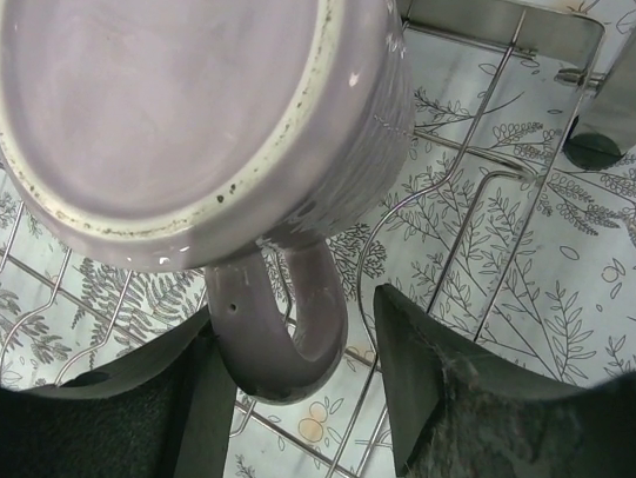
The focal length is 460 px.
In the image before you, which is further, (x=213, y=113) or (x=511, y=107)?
(x=511, y=107)

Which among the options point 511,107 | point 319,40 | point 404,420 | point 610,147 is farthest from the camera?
point 511,107

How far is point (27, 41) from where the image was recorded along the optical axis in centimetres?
10.0

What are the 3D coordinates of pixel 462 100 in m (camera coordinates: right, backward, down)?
(0.064, -0.203, -0.061)

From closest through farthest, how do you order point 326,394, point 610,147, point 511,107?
1. point 610,147
2. point 511,107
3. point 326,394

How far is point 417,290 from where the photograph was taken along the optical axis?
20.7 centimetres

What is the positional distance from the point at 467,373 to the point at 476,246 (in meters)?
0.130

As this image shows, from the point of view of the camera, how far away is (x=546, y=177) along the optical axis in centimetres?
19.0

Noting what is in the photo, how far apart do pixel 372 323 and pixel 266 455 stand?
87mm

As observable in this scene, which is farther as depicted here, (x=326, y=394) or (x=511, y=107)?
(x=326, y=394)

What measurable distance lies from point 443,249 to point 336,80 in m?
0.141

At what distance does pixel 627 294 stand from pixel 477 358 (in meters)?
0.129

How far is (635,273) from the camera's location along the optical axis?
17.9 centimetres

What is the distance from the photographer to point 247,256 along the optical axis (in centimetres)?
9.9

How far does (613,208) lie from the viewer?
182 millimetres

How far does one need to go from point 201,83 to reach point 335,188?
33 millimetres

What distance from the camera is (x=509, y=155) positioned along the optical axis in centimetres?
19.5

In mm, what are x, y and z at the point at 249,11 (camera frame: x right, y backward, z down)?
(-12, -83, -41)

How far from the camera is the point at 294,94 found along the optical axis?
78 millimetres

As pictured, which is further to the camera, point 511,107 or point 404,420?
point 511,107

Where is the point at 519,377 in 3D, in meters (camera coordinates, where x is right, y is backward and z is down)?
(0.033, -0.076, 0.023)

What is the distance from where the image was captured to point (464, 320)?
0.655ft

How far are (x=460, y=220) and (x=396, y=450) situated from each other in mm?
115
